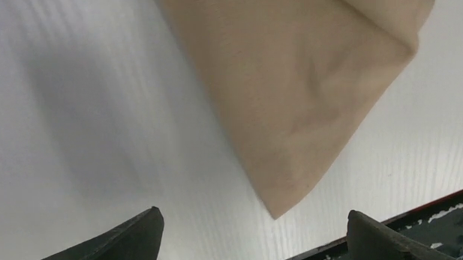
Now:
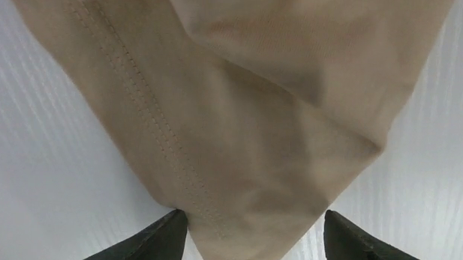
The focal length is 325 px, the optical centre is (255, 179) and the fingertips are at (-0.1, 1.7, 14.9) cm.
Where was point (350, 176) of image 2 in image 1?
[383, 85]
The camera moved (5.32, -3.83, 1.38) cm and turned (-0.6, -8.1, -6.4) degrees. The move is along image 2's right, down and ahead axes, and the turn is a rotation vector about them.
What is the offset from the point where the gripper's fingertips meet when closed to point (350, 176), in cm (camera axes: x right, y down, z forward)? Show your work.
Same point in image 1: (383, 85)
Lens distortion: small
Without the rotation = (383, 85) rotated by (0.6, 8.1, 6.4) degrees = (451, 93)
Parallax in x = 451 − 350 = 101 px
Pixels from centre = 451 − 255 = 196 px
Depth = (focal length × move right − pixels from centre × move ahead) ÷ parallax = (325 × 5.32 − 196 × 1.38) ÷ 101 = (1729 − 270.48) ÷ 101 = 1458.52 ÷ 101 = 14.4 cm
Right of the camera = (x − centre x) × depth ÷ focal length = (350 − 255) × 14.4 ÷ 325 = 4.2 cm
Down from the camera = (y − centre y) × depth ÷ focal length = (176 − 179) × 14.4 ÷ 325 = -0.1 cm
From the fingertips = (right, down, depth) − fingertips = (4.2, -0.1, 14.4) − (-0.1, 1.7, 14.9) = (4.3, -1.8, -0.5) cm
Would closing now pinch that exact spot? maybe
